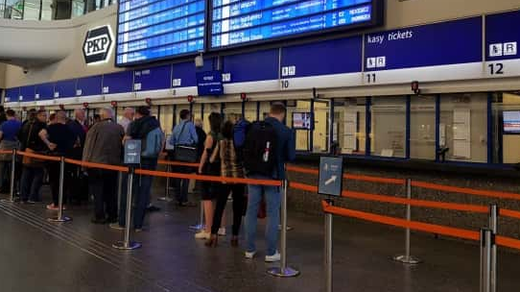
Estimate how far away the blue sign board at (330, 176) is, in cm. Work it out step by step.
Edge pixels: (331, 155), (329, 196)
True size ≈ 31.2 cm
Size in the image = sqrt((331 - 329)^2 + (196 - 155)^2) = 41 px
Focal length ≈ 490 px
Depth = focal length * true size / size in the image = 490 * 31.2 / 41 = 372.9 cm
